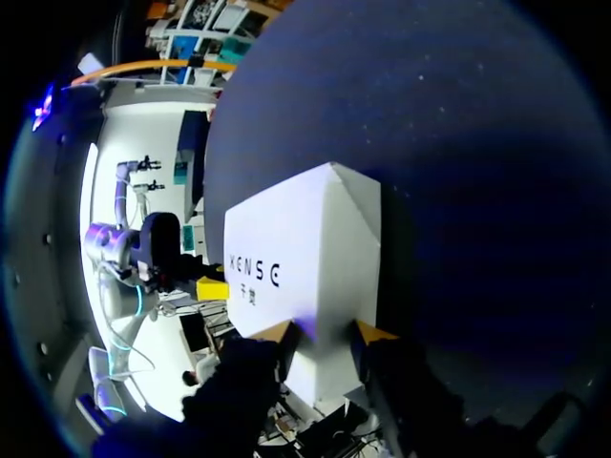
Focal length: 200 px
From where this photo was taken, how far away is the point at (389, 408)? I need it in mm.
44 mm

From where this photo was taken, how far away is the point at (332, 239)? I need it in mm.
95 mm

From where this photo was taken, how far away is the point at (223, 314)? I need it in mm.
2212 mm

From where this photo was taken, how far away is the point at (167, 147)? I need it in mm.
2143 mm

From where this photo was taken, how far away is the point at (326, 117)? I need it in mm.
151 mm

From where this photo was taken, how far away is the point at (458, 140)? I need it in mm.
78 mm

